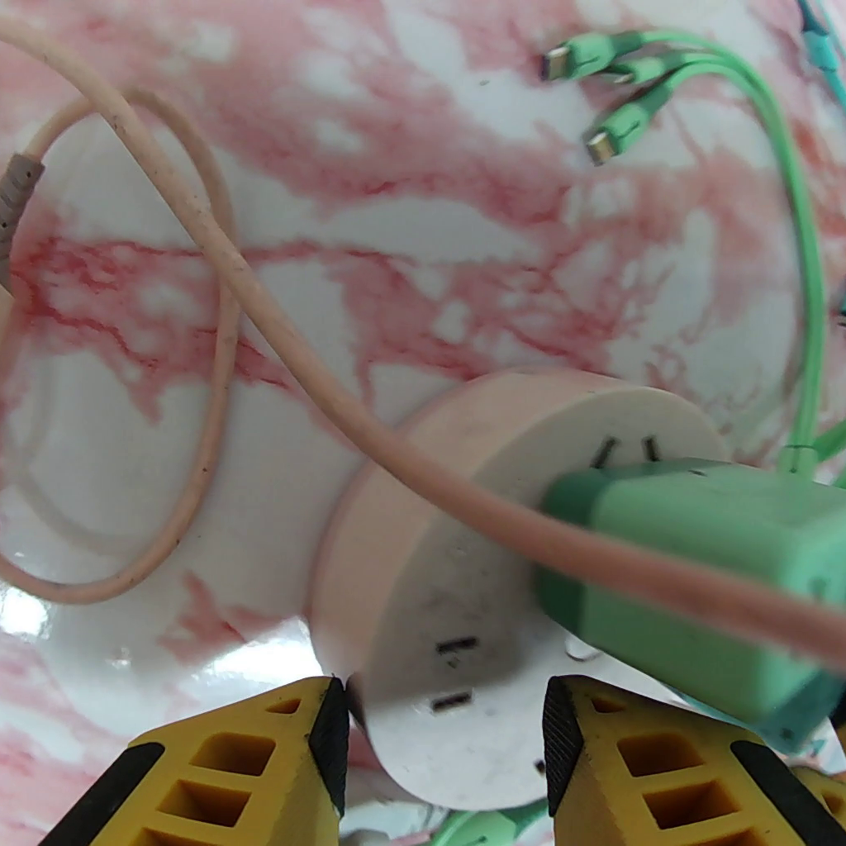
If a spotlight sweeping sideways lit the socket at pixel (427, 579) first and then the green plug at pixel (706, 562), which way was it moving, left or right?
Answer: right
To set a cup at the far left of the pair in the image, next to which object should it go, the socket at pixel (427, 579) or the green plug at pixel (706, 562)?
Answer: the socket
